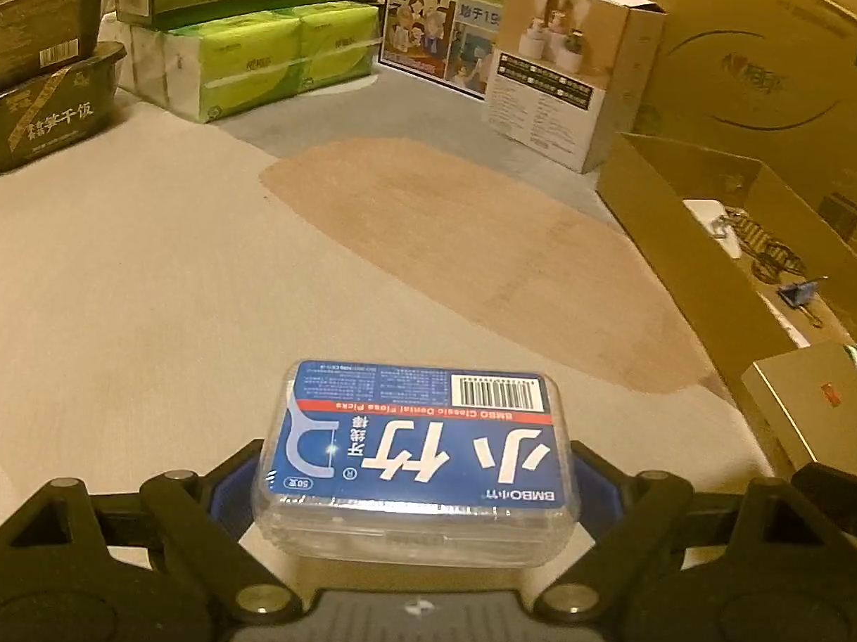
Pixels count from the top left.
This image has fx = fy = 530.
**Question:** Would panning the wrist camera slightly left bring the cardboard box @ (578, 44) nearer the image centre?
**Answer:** no

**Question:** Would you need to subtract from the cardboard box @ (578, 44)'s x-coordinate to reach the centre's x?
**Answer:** yes

